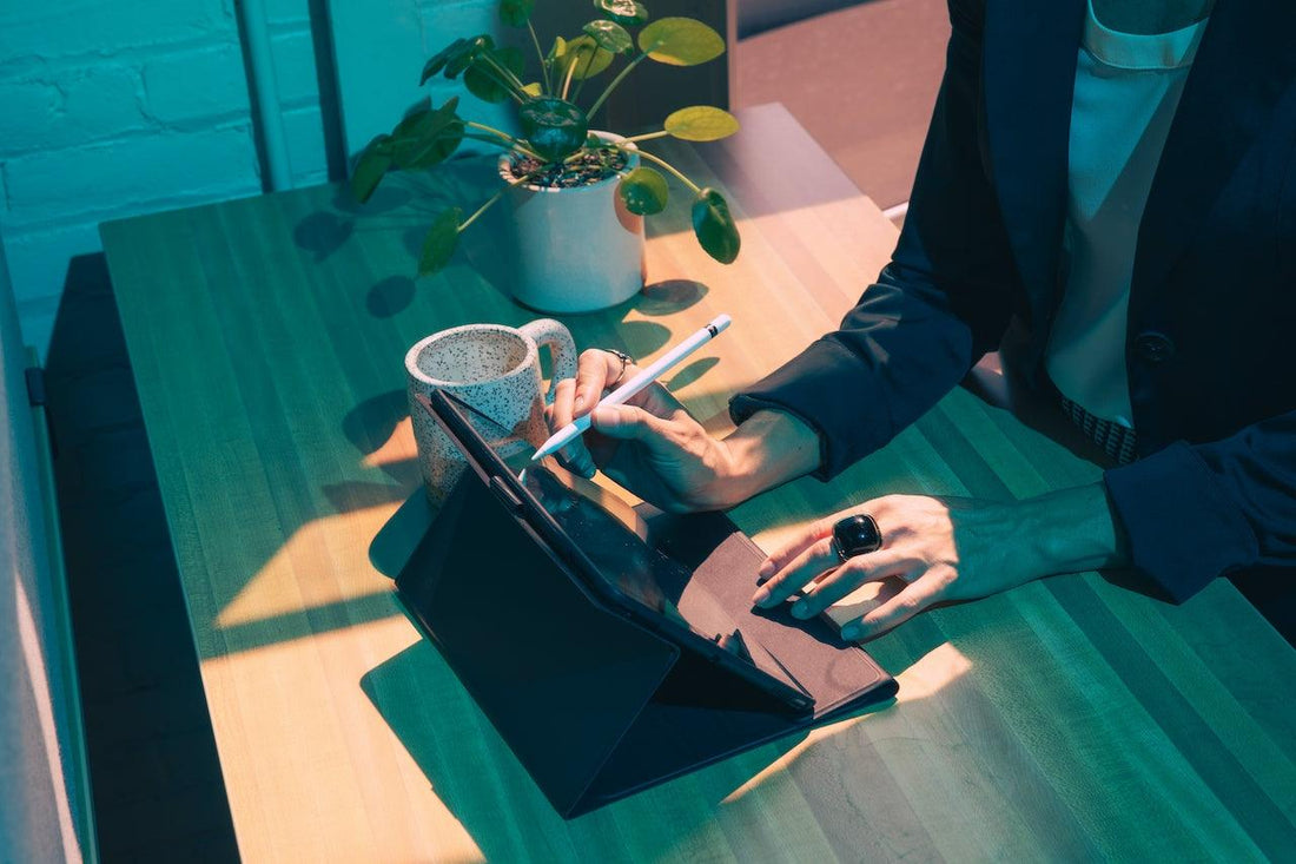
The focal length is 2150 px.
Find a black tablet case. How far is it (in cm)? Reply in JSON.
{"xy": [607, 659], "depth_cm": 106.6}
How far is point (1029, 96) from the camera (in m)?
1.236
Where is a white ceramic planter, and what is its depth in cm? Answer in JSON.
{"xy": [574, 244], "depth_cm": 136.6}
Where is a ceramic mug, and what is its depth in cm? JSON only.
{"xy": [484, 389], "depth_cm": 116.5}
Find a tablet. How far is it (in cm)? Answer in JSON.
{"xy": [620, 555], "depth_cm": 112.0}
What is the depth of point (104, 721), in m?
1.802
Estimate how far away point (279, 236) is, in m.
1.500
